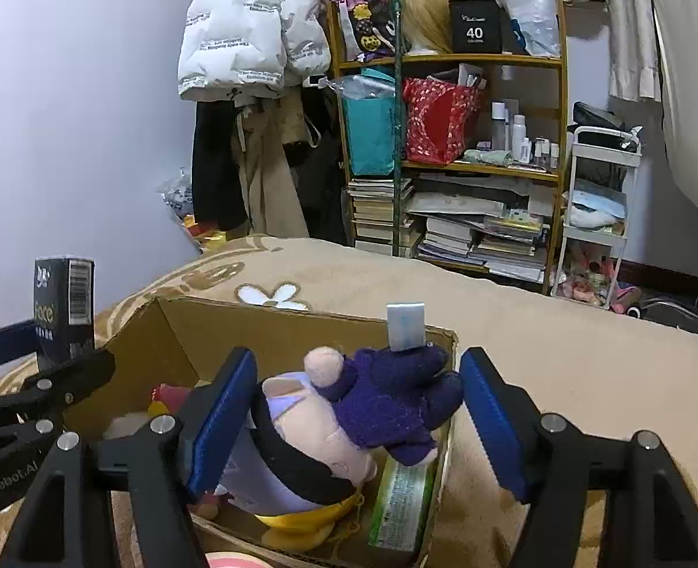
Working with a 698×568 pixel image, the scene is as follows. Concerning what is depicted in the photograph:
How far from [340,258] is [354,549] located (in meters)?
0.413

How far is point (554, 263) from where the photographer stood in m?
0.940

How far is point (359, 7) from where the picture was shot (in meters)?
0.788

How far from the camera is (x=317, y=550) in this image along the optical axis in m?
0.188

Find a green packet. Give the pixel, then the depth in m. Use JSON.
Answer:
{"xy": [403, 505], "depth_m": 0.167}

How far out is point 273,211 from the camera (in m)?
1.202

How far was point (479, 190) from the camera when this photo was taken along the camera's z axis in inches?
39.86

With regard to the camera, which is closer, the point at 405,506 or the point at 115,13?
the point at 405,506

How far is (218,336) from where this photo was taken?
0.273 m

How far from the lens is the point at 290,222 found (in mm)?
1207

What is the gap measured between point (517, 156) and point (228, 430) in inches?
41.58

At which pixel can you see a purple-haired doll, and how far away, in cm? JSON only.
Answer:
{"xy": [359, 416], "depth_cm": 9.9}

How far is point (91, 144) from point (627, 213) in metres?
1.670

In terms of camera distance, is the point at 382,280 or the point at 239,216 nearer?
the point at 382,280

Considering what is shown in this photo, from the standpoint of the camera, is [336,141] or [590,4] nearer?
[590,4]

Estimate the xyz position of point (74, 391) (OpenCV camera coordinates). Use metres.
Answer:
(-0.119, 0.049, 0.115)

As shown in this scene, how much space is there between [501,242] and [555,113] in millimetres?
464

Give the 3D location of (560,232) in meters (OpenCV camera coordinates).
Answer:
(0.610, -0.140, 0.884)

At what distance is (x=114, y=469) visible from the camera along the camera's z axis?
5.8cm

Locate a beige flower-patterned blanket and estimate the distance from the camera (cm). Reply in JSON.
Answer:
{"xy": [617, 368], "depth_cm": 28.0}
